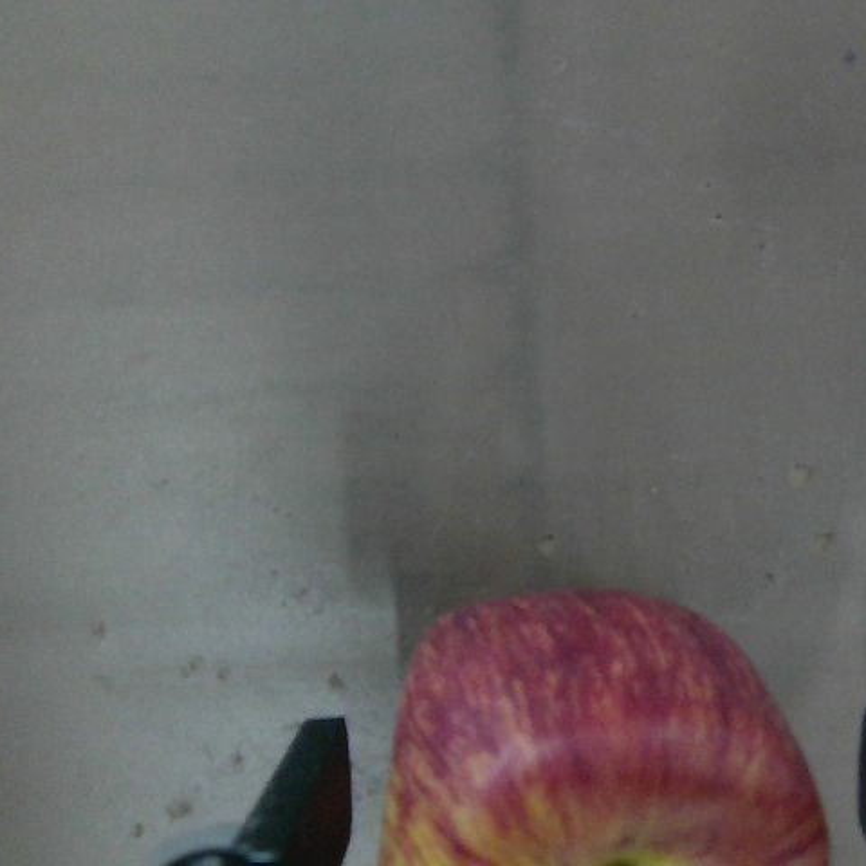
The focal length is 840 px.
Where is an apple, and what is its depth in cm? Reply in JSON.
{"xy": [583, 726], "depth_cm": 10.4}
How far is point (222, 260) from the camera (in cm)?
15.6
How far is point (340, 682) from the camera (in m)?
0.166
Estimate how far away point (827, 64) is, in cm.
15.4
